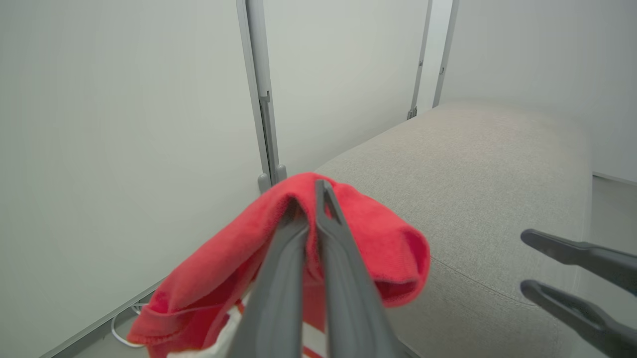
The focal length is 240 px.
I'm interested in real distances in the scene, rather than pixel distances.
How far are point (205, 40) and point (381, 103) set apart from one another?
0.900 m

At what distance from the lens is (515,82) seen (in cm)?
108.1

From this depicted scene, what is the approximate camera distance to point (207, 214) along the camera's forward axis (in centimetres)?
71.2

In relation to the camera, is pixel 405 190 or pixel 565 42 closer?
pixel 405 190

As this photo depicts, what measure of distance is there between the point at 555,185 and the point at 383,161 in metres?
0.361

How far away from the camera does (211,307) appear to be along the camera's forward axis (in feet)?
0.378

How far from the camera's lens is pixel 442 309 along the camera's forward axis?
369 millimetres

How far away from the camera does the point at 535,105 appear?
3.495 ft

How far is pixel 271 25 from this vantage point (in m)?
0.656

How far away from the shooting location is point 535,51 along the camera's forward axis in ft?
3.233

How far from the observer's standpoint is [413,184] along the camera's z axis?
1.670 ft

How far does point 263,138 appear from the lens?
775mm

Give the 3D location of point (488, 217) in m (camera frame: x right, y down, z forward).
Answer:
(0.298, 0.081, 0.418)

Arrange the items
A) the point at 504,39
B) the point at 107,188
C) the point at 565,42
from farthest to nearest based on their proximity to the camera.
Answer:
the point at 504,39 → the point at 565,42 → the point at 107,188

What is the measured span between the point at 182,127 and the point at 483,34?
1.324 meters

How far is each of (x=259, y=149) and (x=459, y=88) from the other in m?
1.124

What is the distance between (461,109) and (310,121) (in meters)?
0.630

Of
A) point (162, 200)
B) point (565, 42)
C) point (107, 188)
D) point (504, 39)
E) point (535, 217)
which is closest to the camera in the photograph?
point (535, 217)

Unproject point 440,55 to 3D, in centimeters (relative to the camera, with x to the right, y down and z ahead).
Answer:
(65.2, -62.1, 127.9)

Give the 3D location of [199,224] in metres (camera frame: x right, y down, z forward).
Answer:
(-0.348, 0.156, 0.703)

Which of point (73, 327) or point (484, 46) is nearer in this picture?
point (73, 327)

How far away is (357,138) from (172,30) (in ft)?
2.815

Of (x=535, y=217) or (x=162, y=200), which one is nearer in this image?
(x=535, y=217)
